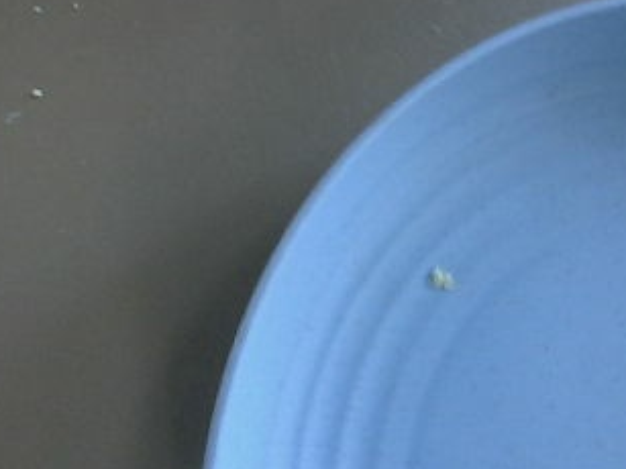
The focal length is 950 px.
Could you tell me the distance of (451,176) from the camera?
0.681 ft

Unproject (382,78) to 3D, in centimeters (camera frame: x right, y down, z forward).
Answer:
(1.6, -3.6, 22.1)

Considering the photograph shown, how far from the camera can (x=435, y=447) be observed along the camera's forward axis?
20.9cm

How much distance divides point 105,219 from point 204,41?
46 mm

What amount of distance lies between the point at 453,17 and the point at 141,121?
0.260 feet

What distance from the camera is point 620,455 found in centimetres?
21.7

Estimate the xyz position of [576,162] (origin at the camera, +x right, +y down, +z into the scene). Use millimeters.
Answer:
(62, -17, 226)

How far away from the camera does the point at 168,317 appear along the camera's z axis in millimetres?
203

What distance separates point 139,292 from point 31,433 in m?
0.04

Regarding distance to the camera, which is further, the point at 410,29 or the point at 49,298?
the point at 410,29

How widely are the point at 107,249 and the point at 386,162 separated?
62mm

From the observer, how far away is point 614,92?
0.725 ft

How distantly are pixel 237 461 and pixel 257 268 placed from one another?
0.05 m

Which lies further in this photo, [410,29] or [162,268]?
[410,29]

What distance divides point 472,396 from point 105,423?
7.9cm

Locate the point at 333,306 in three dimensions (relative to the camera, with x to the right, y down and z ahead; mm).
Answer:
(4, 14, 191)

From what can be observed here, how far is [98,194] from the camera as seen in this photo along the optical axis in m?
0.20

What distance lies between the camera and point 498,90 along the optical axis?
0.20 metres

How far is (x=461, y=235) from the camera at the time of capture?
214 millimetres

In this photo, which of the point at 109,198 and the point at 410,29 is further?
the point at 410,29

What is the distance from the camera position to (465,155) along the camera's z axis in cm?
20.8
